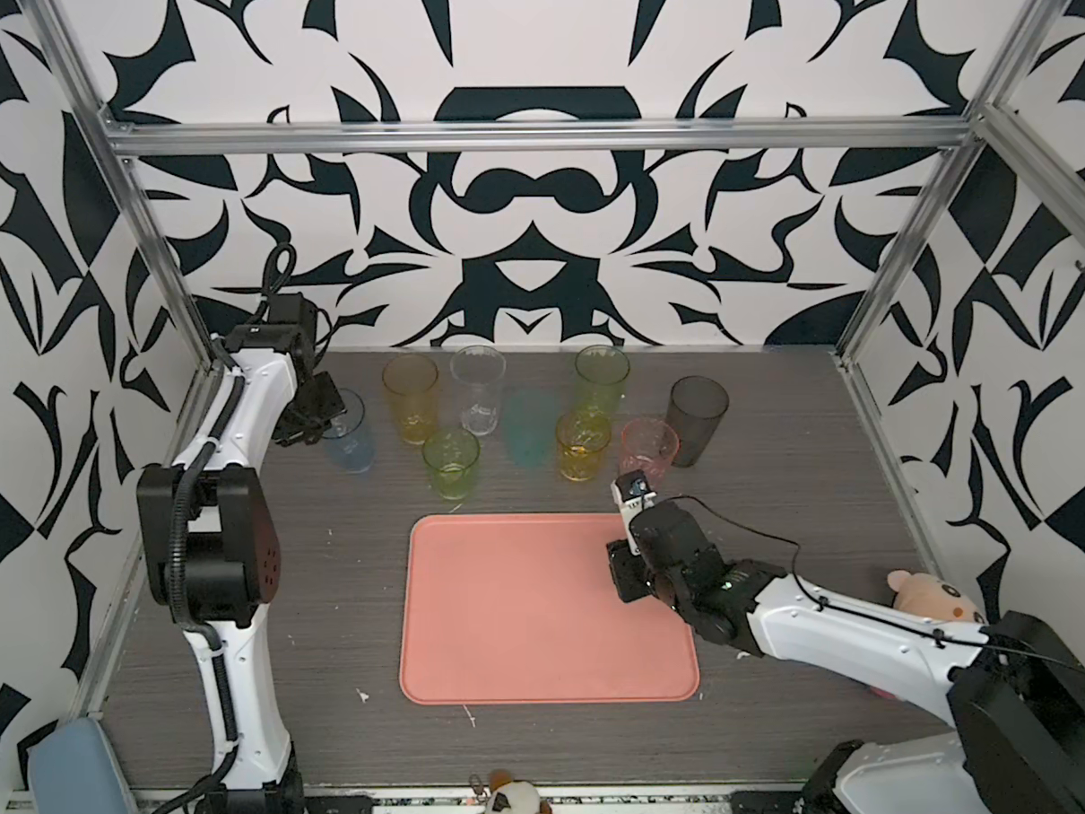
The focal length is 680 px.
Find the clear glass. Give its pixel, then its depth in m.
(477, 371), 1.038 m
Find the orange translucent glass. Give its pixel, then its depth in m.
(412, 377), 1.016 m
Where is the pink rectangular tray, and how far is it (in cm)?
(533, 616), 91.3 cm
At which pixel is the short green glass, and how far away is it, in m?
(451, 453), 1.064 m
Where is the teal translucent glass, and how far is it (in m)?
(530, 430), 1.015 m
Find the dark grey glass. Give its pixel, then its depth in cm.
(697, 404), 99.3 cm
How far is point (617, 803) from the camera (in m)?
0.787
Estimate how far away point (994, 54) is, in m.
0.893
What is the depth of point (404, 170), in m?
1.018
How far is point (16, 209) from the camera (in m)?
0.794
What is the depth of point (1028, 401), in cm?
86.8
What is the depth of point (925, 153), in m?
1.008
